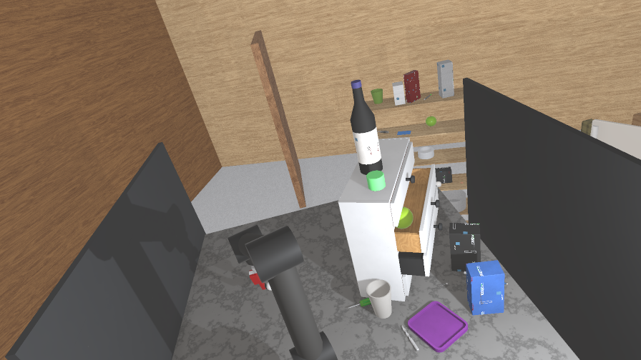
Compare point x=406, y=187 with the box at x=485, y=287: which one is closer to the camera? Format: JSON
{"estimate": "box at x=485, y=287"}
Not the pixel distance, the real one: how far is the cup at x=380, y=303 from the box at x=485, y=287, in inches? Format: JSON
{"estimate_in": 12.3}
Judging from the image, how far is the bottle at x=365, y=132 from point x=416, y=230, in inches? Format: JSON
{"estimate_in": 14.5}
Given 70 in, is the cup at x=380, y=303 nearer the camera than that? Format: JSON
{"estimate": true}
